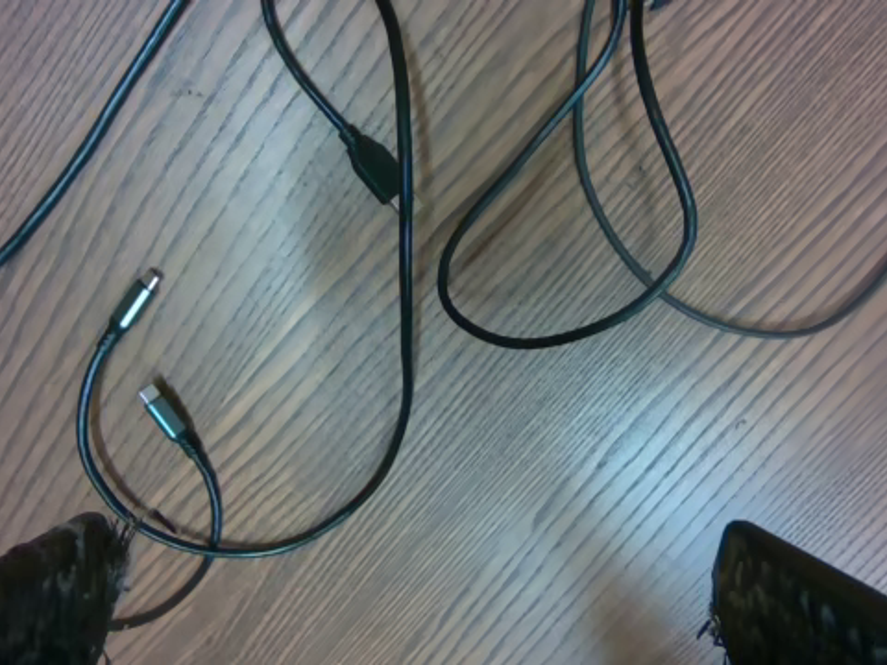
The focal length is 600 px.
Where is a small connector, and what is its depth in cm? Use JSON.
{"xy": [139, 294], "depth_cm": 27.3}
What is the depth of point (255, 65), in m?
0.257
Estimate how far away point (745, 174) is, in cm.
28.0
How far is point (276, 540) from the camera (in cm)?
31.7
